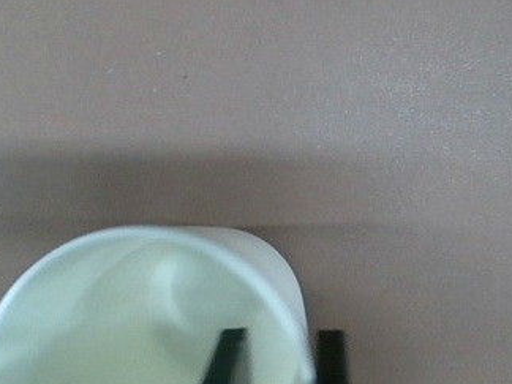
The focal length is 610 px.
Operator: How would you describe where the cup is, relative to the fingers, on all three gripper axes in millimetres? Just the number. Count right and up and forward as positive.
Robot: -51, 3, 15
